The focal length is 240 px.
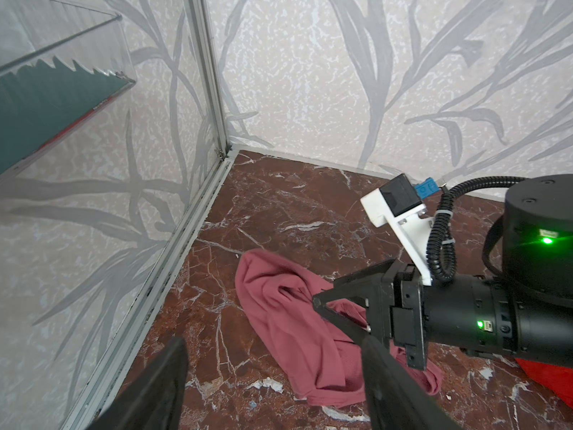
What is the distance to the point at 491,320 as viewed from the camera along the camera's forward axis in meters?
0.185

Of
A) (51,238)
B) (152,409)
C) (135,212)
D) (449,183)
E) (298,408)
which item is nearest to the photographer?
(152,409)

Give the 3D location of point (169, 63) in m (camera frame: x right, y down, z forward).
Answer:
(-0.218, -0.263, 0.439)

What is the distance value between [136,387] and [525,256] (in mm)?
215

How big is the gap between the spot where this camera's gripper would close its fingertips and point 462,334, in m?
0.177

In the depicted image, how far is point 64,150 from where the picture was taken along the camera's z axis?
291mm

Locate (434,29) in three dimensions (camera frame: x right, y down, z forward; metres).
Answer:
(0.252, -0.296, 0.421)

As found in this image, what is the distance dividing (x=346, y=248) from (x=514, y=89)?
0.411m

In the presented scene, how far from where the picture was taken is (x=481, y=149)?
0.557 m

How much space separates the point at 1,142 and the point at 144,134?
0.286 meters

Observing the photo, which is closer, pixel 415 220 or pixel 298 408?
pixel 415 220

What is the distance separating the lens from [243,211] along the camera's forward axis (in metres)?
0.544

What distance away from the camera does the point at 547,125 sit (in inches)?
19.42

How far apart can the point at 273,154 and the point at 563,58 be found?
55.7cm

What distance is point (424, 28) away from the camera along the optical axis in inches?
16.59

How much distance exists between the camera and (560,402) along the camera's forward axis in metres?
0.378

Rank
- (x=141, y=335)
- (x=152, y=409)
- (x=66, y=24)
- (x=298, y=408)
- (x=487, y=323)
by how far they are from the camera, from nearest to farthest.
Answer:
(x=152, y=409) → (x=487, y=323) → (x=66, y=24) → (x=298, y=408) → (x=141, y=335)

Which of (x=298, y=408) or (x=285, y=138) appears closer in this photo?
(x=298, y=408)

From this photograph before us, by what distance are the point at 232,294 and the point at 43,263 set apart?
0.267 metres

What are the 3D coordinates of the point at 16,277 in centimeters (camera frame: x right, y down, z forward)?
(-31.4, 6.7, 26.7)

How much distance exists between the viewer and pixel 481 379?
0.389 metres

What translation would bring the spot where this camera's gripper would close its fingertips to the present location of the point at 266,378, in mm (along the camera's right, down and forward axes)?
(-27, 185, 278)

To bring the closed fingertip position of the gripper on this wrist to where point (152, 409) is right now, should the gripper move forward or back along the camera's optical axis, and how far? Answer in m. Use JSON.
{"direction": "back", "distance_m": 0.025}

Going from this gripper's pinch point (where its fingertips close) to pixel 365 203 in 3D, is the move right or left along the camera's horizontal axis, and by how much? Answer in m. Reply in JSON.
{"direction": "right", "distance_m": 0.081}

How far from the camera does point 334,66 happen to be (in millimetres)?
495

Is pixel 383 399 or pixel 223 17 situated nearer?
pixel 383 399

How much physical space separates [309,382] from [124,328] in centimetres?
34.5
